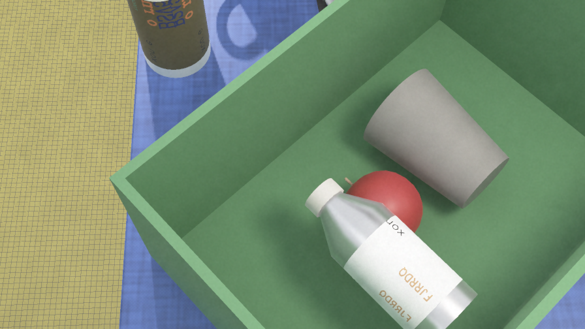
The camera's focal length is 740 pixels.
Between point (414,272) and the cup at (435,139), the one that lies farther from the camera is the cup at (435,139).
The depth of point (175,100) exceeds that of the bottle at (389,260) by 0.18 m.
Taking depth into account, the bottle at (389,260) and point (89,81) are 1.16 m apart.
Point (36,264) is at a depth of 1.38 m.
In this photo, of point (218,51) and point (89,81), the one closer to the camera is point (218,51).
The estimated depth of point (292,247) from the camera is 0.65 m.
